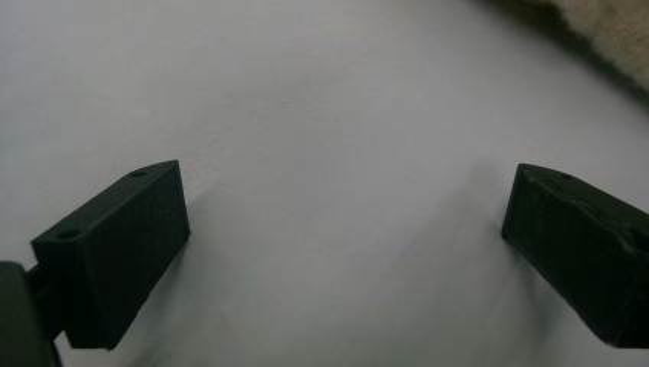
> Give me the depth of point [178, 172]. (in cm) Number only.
8.3
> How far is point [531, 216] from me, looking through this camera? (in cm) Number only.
7.8
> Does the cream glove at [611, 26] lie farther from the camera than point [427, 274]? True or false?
True
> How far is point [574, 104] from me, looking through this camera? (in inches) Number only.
4.7
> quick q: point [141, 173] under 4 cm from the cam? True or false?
False
